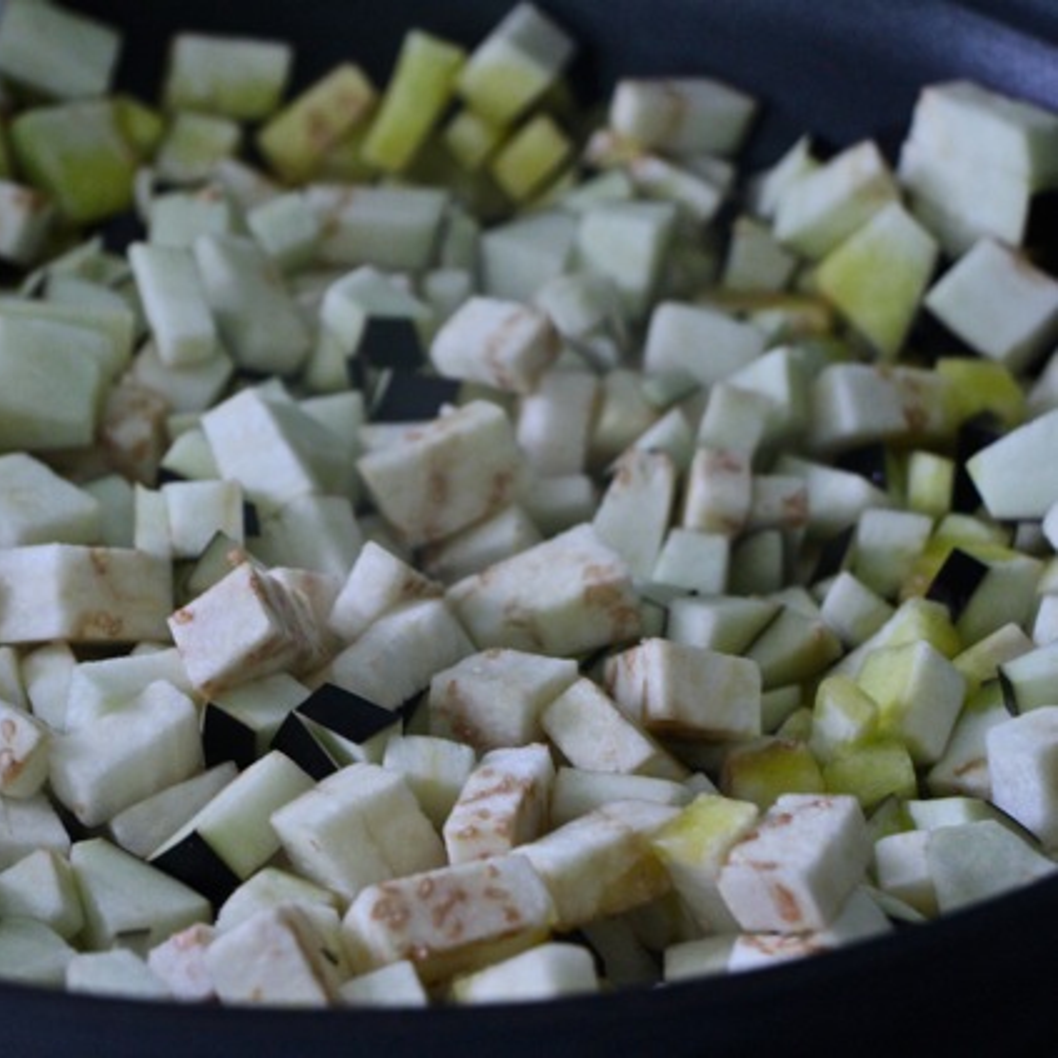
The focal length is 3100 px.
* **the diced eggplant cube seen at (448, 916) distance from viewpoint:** 30.9 centimetres
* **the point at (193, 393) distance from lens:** 40.9 centimetres
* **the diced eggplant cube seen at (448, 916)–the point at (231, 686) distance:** 4.9 centimetres
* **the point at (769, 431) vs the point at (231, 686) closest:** the point at (231, 686)
